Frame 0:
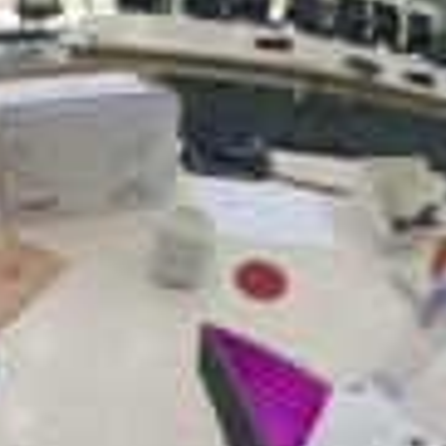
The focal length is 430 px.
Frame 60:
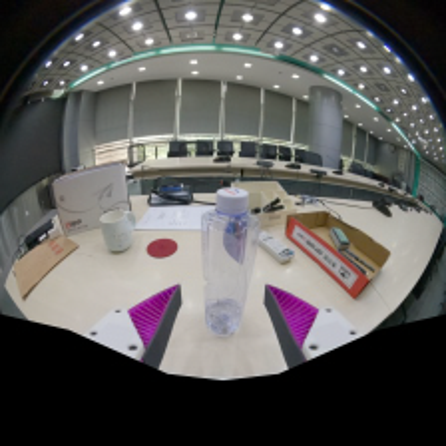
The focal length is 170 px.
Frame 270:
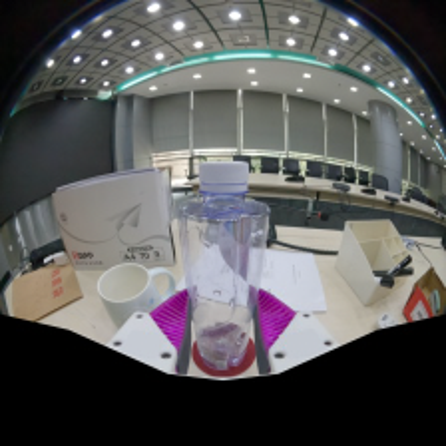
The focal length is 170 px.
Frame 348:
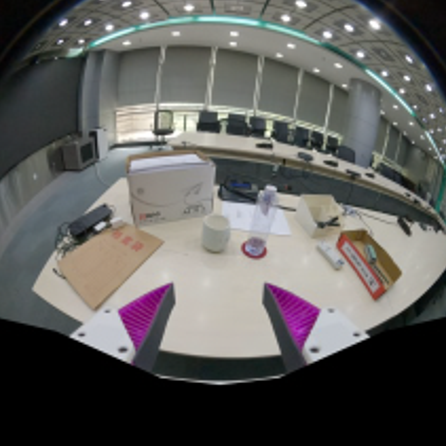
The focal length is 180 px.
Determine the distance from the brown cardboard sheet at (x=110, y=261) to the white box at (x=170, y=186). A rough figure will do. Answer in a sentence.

The distance is about 1 foot.

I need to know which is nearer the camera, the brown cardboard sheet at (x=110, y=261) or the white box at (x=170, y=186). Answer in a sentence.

The closer one is the brown cardboard sheet.

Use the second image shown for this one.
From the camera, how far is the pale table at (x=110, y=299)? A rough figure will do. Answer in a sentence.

Its depth is about 1 foot.

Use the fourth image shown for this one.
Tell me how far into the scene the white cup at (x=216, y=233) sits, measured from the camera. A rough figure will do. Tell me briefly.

Roughly 2 feet.

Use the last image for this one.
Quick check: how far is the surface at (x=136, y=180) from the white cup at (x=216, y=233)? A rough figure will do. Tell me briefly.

Estimated: 1 foot.

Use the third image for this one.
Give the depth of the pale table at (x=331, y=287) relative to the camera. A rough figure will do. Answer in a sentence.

It's 1 foot away.

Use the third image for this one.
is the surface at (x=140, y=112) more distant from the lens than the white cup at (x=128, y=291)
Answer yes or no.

Yes.

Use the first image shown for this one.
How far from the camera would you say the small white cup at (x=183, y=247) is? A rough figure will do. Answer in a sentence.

The camera is 2 feet from the small white cup at (x=183, y=247).

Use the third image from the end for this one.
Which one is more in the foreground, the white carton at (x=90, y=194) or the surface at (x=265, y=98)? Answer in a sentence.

Pretty sure it's the white carton at (x=90, y=194).

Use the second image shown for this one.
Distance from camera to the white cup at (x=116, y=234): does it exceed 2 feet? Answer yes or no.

No.

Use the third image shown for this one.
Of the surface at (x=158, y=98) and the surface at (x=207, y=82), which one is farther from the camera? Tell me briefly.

Farther: the surface at (x=158, y=98)

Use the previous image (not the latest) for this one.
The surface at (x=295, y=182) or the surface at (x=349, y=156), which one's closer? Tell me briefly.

the surface at (x=295, y=182)

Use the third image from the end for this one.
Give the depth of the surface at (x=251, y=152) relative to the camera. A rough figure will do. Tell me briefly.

17 feet, roughly.

